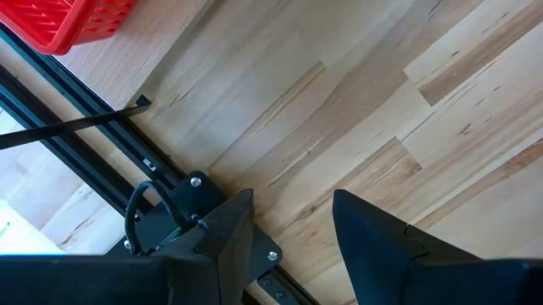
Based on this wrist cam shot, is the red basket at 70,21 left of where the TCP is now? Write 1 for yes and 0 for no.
1
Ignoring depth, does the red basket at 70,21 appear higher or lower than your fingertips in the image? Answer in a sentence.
The red basket at 70,21 is higher in the image.
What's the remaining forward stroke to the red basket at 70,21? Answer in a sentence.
The forward distance from the fingertips along the gripper's axis to the red basket at 70,21 is 2.6 in.
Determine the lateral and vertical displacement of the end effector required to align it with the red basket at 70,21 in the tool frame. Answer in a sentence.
Aligning the claw with the red basket at 70,21 in the gripper frame takes 4.7 in left and 2.9 in up.
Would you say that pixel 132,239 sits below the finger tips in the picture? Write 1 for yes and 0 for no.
1.
